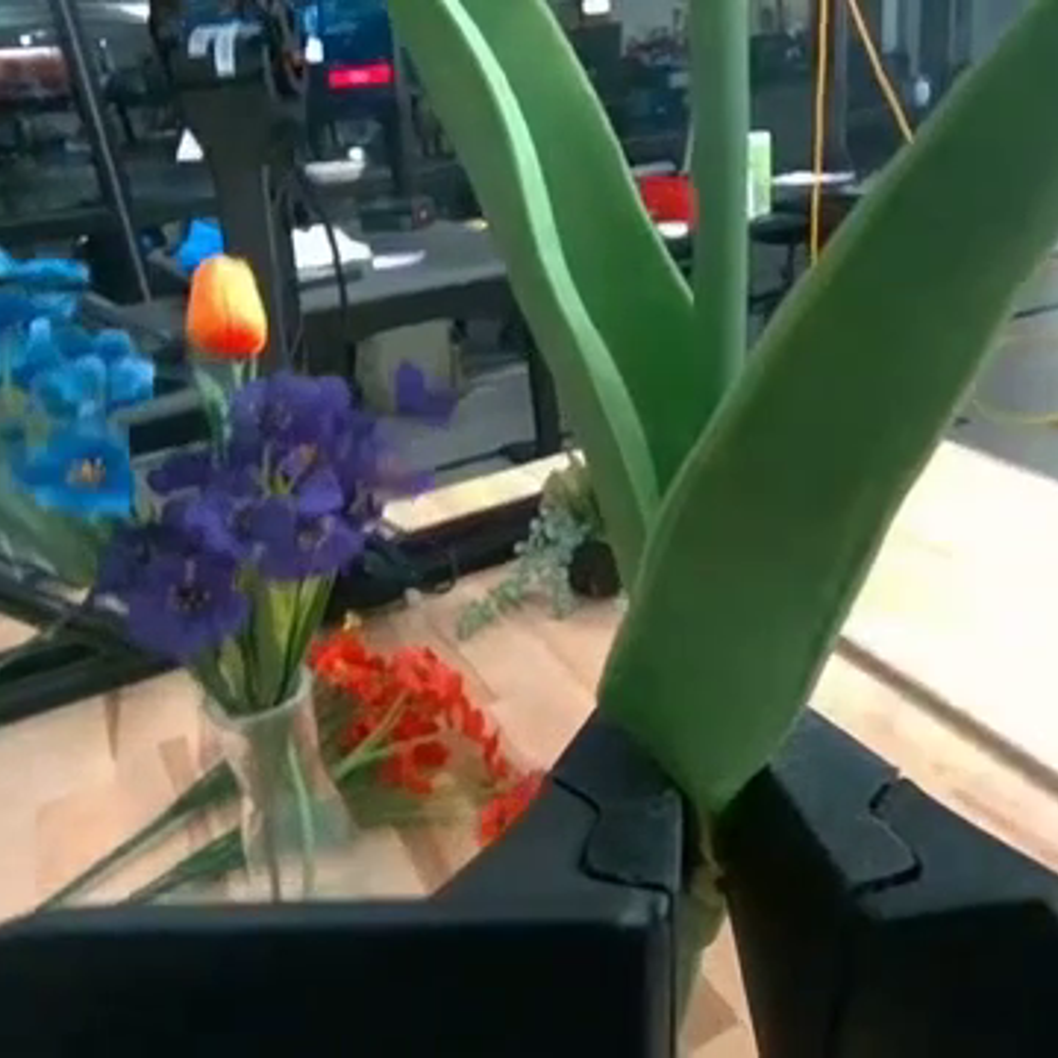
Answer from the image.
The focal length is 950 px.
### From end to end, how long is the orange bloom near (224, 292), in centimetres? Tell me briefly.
Roughly 4.6 centimetres at its longest.

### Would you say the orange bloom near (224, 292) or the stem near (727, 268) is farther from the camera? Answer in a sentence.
The farther one is the orange bloom.

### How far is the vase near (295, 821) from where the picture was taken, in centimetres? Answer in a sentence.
The vase near (295, 821) sits about 42.3 centimetres away.

